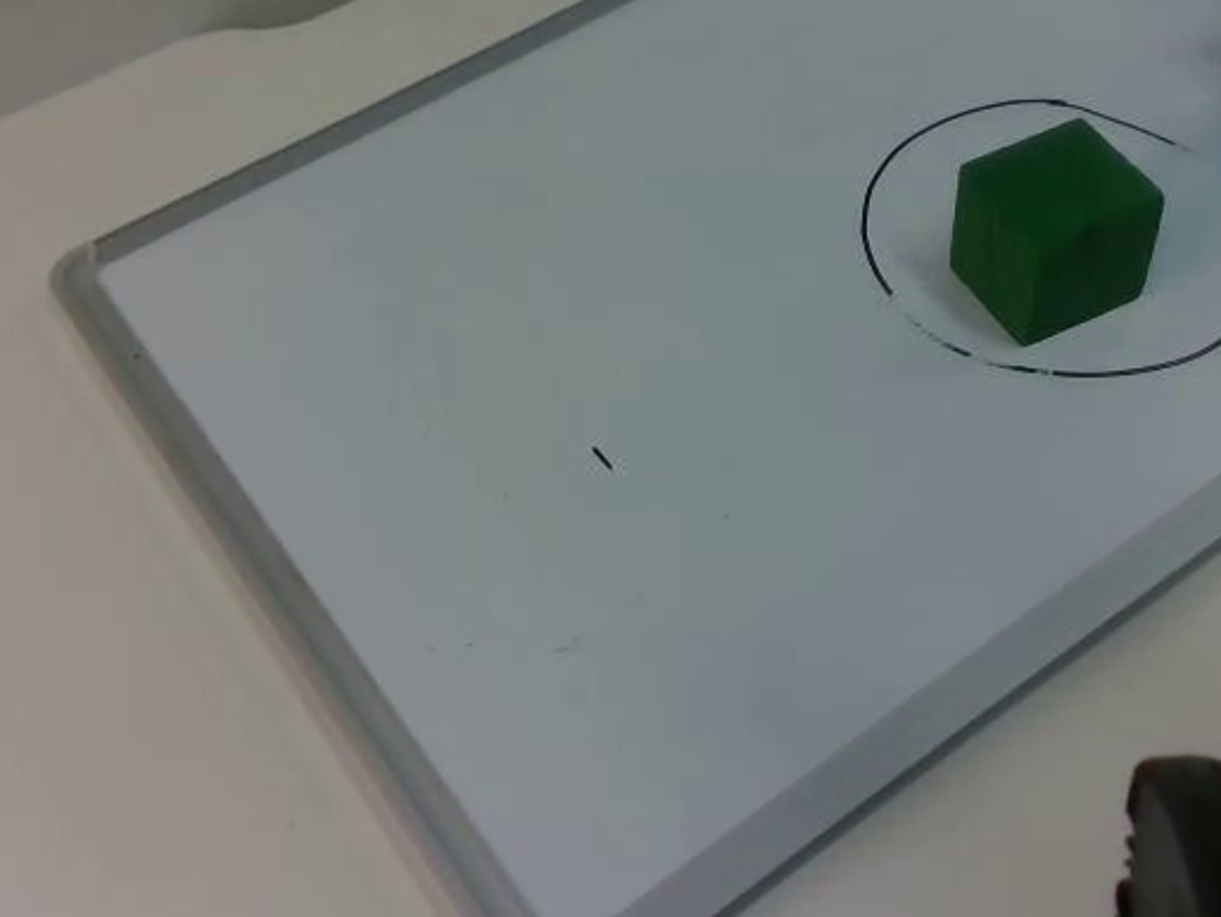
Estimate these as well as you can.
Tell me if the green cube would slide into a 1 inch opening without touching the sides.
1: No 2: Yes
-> 1
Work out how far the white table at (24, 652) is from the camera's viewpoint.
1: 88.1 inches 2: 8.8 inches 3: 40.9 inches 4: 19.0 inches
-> 4
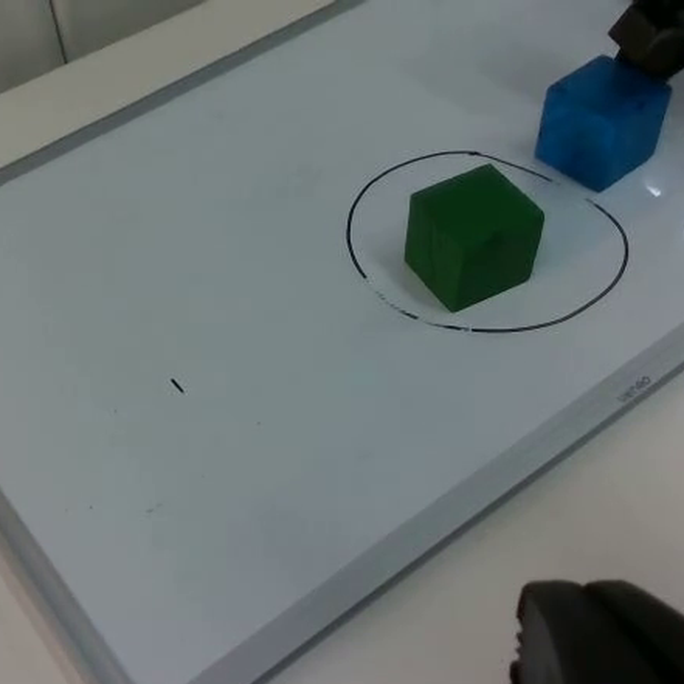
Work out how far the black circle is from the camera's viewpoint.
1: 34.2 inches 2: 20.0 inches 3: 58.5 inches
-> 2
